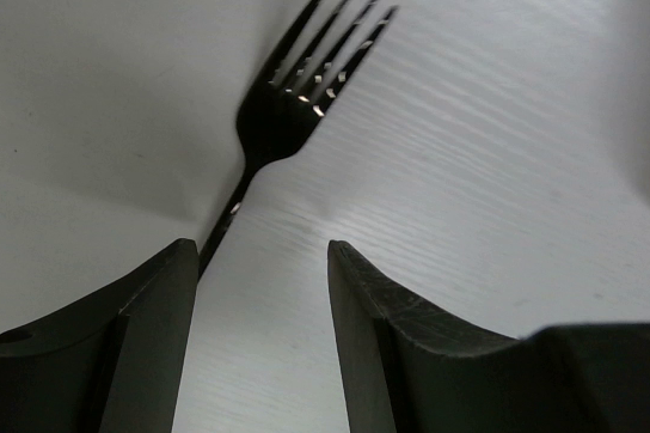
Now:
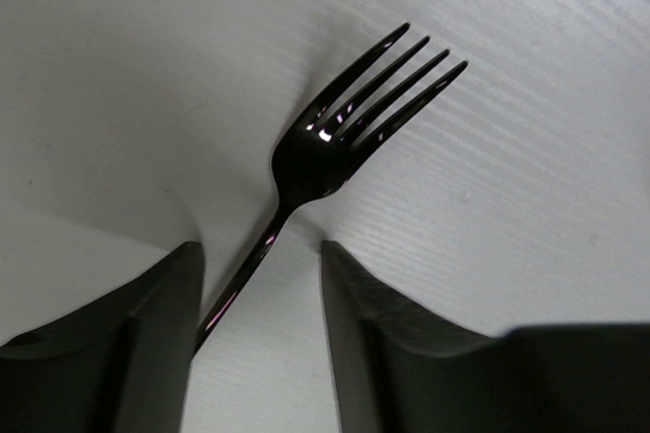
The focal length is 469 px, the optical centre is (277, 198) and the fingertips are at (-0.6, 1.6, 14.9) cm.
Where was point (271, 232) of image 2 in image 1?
[237, 197]
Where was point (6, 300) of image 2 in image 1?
out of view
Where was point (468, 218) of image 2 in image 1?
[430, 177]
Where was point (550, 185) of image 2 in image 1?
[507, 142]
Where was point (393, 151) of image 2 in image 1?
[349, 110]
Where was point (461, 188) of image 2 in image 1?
[418, 145]
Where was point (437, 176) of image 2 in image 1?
[392, 131]
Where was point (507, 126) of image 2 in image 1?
[455, 81]
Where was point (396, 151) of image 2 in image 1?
[351, 110]
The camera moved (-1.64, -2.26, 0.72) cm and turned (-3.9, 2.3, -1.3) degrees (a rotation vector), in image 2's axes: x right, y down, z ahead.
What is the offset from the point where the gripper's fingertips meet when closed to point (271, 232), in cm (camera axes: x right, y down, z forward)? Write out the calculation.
In image 1: (237, 197)
Lens distortion: small
Corrected for the turn = (237, 197) rotated by (3.9, -2.3, 1.3) degrees = (218, 164)
Shift in y = 164 - 232 = -68 px
Pixels from centre = 164 - 198 = -34 px
Depth = (focal length * move down - pixels from centre * move ahead) / shift = (469 * (-2.26) - (-34) * 0.72) / (-68) = (-1059.94 - (-24.48)) / (-68) = -1035.46 / (-68) = 15.2 cm
Right of the camera = (x - centre x) * depth / focal length = (271 - 277) * 15.2 / 469 = -0.2 cm
Down from the camera = (y - centre y) * depth / focal length = (232 - 198) * 15.2 / 469 = 1.1 cm
From the fingertips = (right, down, depth) - fingertips = (-0.2, 1.1, 15.2) - (-0.6, 1.6, 14.9) = (0.4, -0.5, 0.3) cm
If I closed now, would that point be between the fingertips? maybe
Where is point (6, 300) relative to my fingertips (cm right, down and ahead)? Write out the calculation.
In image 1: out of view, so can't triangulate
Depth by eye ≈ 15.8 cm
Right of the camera = (x - centre x) * depth / focal length = (6 - 277) * 15.8 / 469 = -9.1 cm
Down from the camera = (y - centre y) * depth / focal length = (300 - 198) * 15.8 / 469 = 3.4 cm
From the fingertips = (right, down, depth) - fingertips = (-9.1, 3.4, 15.8) - (-0.6, 1.6, 14.9) = (-8.5, 1.8, 0.9) cm
If I closed now, would that point be between the fingertips? no
